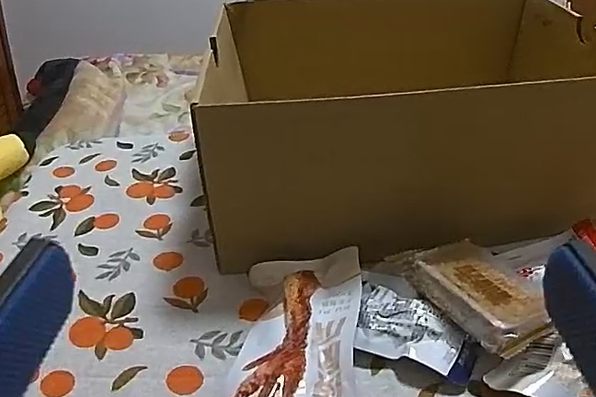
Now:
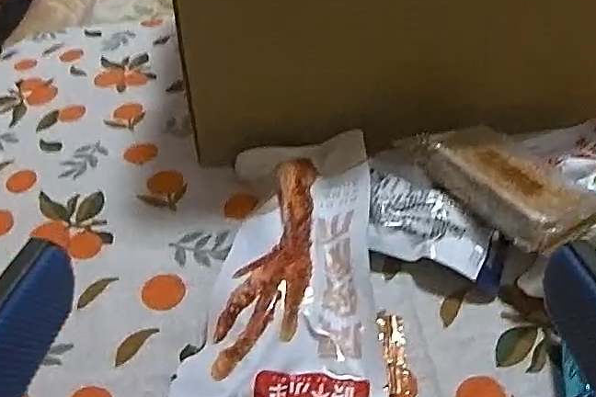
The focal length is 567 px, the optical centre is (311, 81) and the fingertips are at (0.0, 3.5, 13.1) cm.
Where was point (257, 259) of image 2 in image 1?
[263, 355]
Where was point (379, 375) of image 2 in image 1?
out of view
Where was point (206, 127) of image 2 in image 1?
[224, 242]
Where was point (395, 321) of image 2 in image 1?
out of view
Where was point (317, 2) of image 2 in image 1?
[319, 141]
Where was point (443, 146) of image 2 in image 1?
[426, 263]
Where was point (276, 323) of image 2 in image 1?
out of view
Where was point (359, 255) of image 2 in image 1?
[346, 355]
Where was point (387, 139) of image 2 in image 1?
[381, 254]
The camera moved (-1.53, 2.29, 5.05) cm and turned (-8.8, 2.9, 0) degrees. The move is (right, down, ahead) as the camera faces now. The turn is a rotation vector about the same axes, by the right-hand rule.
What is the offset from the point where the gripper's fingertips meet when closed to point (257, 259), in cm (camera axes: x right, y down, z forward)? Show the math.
Match in image 1: (263, 355)
Lens distortion: too large to triangulate
Estimated depth ≈ 23.5 cm
Right of the camera ≈ -2.3 cm
Down from the camera ≈ 7.7 cm
Offset = (right, down, depth) - fingertips = (-2.3, 7.7, 23.5) - (0.0, 3.5, 13.1) = (-2.3, 4.2, 10.4) cm
Between the fingers? no
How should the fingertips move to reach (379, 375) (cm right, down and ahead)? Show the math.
Match in image 1: out of view, so can't triangulate
Estimated depth ≈ 17.2 cm
Right of the camera ≈ 2.3 cm
Down from the camera ≈ 9.9 cm
Offset = (right, down, depth) - fingertips = (2.3, 9.9, 17.2) - (0.0, 3.5, 13.1) = (2.3, 6.4, 4.1) cm
Between the fingers? no
